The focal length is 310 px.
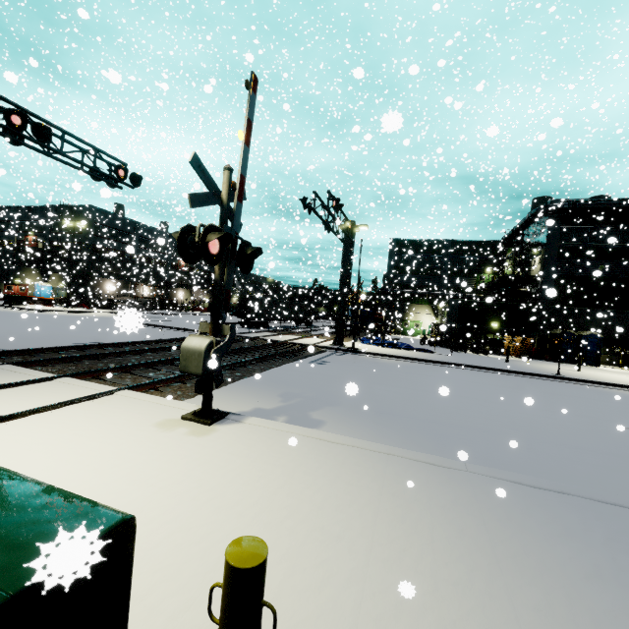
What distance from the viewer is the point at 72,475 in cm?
405

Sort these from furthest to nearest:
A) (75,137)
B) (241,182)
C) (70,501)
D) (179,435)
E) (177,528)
1. (75,137)
2. (241,182)
3. (179,435)
4. (177,528)
5. (70,501)

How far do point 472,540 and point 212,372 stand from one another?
4673 mm

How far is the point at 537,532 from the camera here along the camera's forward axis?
378cm

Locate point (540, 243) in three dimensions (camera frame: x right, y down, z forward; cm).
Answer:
(2311, -730, 3222)

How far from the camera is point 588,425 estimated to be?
959 cm

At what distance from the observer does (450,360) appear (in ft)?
68.5

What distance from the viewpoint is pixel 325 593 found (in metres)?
2.69

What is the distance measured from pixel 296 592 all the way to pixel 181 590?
95 centimetres

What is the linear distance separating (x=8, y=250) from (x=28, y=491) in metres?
70.6

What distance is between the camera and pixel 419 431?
24.9ft

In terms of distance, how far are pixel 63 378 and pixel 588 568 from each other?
10.7 meters

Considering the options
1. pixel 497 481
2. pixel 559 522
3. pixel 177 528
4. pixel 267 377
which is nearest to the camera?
pixel 177 528

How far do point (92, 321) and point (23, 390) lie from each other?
2314cm

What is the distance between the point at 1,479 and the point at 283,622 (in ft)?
7.52

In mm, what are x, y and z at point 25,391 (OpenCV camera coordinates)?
(-6510, 1735, 7074)

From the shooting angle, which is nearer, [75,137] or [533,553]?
[533,553]

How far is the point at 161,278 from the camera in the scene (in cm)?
6072

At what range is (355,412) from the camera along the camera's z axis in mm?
8641

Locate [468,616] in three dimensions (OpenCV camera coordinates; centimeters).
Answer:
(127, 249, 259)

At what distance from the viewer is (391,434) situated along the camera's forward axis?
23.7ft

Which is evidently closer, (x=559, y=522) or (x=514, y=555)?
(x=514, y=555)

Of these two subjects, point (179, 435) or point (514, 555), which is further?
point (179, 435)
